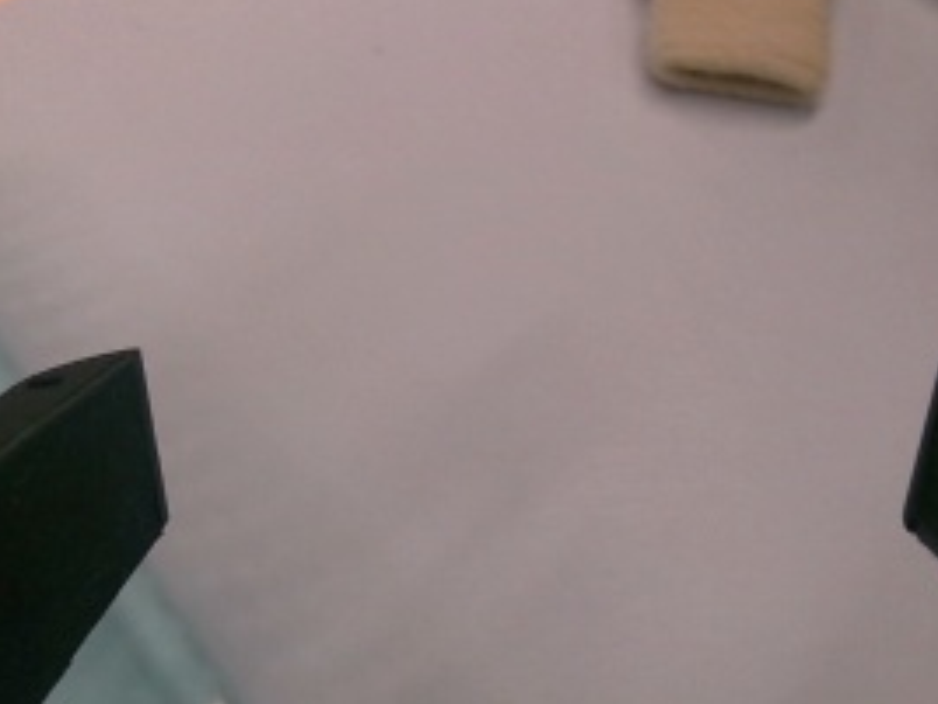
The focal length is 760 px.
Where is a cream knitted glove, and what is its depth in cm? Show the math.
Position in the image: (740, 29)
Edges: (649, 42), (827, 42)
Apparent span = 827 - 649 = 178 px
Real span: about 6.9 cm
Distance = focal length * real span / apparent span = 760 * 6.9 / 178 = 29.5 cm
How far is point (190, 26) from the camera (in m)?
0.32
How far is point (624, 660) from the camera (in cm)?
20.7
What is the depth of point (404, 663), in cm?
20.4
